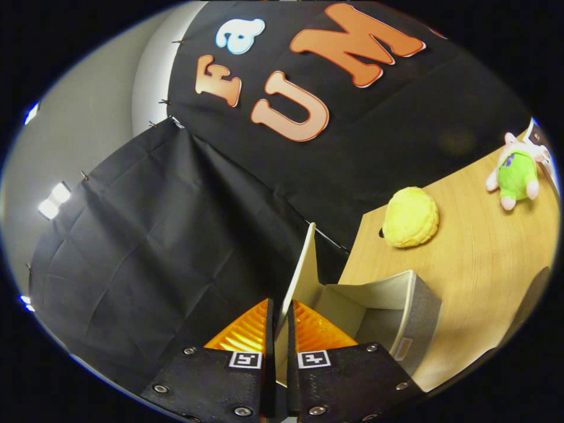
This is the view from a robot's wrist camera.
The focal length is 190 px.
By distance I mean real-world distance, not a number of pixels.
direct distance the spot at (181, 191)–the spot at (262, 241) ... 51.1cm
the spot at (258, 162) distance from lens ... 101.8cm
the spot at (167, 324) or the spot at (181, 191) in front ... The spot at (167, 324)
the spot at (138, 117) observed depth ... 177.3cm
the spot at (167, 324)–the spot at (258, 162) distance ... 105.5cm
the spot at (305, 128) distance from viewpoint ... 70.8cm
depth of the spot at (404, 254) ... 42.4cm
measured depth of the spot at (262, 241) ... 94.6cm
